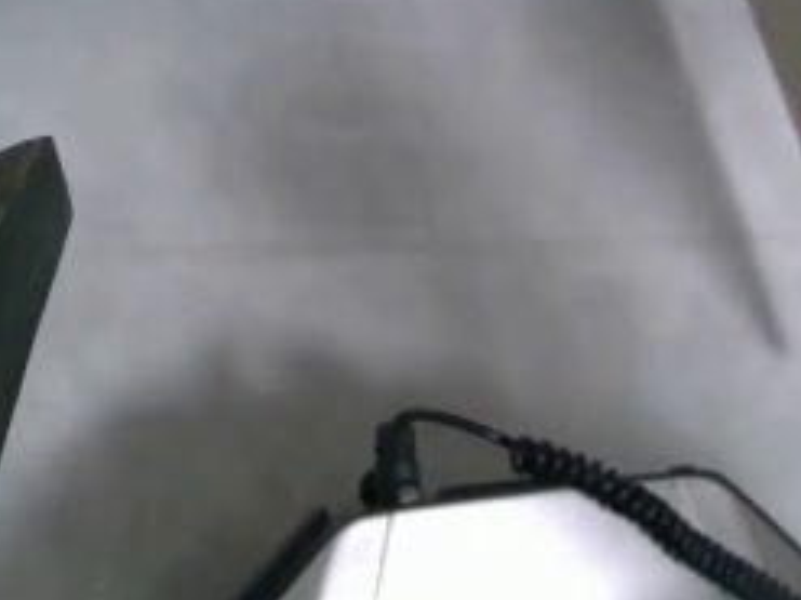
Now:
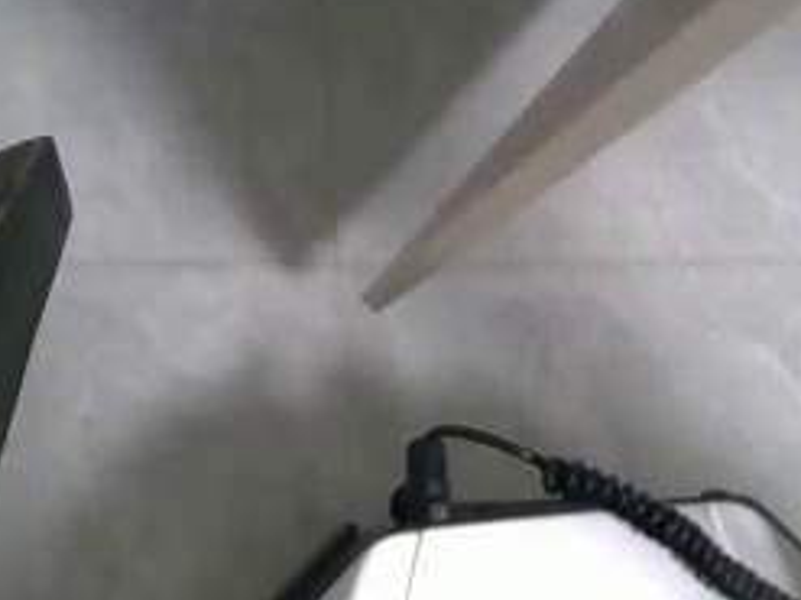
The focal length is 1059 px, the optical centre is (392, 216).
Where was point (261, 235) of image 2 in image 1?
[356, 220]
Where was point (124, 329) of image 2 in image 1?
[245, 311]
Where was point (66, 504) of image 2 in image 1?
[202, 481]
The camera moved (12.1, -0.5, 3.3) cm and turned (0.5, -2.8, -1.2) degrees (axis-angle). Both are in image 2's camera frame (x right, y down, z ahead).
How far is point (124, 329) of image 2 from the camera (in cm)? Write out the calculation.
In image 1: (245, 311)
Lens distortion: small
Without the rotation = (245, 311) rotated by (-0.5, 2.8, 1.2) degrees = (295, 317)
Parallax in x = 295 - 124 = 171 px
Pixels from centre = 295 - 392 = -97 px
Depth = (focal length * move right - pixels from centre * move ahead) / parallax = (1059 * 12.1 - (-97) * 3.3) / 171 = (12813.9 - (-320.1)) / 171 = 13134 / 171 = 76.8 cm
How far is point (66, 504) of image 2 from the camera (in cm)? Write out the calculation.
In image 1: (202, 481)
Lens distortion: small
Without the rotation = (202, 481) rotated by (-0.5, 2.8, 1.2) degrees = (249, 485)
Parallax in x = 249 - 66 = 183 px
Pixels from centre = 249 - 392 = -143 px
Depth = (focal length * move right - pixels from centre * move ahead) / parallax = (1059 * 12.1 - (-143) * 3.3) / 183 = (12813.9 - (-471.9)) / 183 = 13285.8 / 183 = 72.6 cm
